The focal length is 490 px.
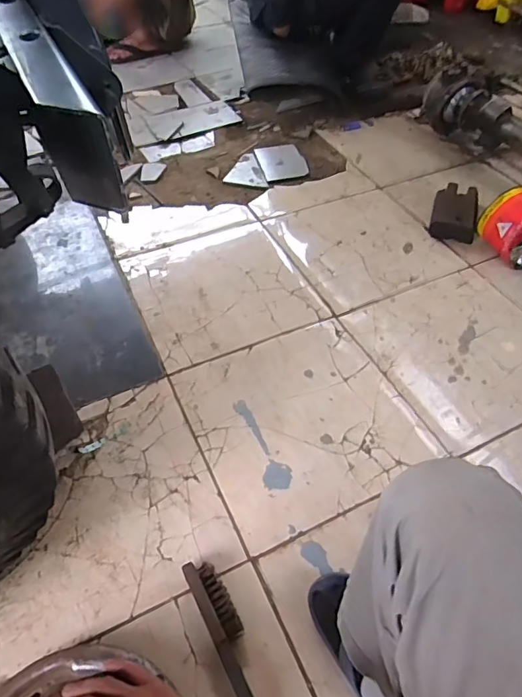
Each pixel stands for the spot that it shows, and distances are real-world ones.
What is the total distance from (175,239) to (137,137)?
58.9cm

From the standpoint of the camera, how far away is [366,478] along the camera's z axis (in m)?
0.86

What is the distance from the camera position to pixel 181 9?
75.63 inches

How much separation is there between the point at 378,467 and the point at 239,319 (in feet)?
1.48

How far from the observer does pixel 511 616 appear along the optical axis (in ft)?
1.05

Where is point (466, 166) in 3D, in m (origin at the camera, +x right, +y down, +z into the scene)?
(0.666, -0.591, 1.566)

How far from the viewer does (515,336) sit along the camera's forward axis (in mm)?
1076

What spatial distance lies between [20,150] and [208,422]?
0.55 metres

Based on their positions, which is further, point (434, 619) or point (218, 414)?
point (218, 414)

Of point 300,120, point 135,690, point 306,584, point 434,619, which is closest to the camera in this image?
point 434,619

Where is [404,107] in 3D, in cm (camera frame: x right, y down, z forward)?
(50.4, -84.5, 169.3)

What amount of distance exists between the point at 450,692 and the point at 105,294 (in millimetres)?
1040

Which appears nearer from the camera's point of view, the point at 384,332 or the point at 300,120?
the point at 384,332

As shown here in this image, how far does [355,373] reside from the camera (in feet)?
3.36

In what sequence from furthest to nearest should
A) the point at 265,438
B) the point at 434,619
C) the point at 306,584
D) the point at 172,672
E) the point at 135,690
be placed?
the point at 265,438
the point at 306,584
the point at 172,672
the point at 135,690
the point at 434,619

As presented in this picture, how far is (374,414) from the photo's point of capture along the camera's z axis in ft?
3.11

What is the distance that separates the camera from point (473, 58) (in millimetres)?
1888

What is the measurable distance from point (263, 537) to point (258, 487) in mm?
88

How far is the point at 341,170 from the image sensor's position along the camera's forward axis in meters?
1.54

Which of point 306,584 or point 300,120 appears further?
point 300,120

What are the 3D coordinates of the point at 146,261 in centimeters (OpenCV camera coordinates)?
(-29.6, -22.4, 125.9)

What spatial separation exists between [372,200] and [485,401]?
71.6cm

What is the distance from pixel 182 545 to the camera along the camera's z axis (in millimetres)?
790
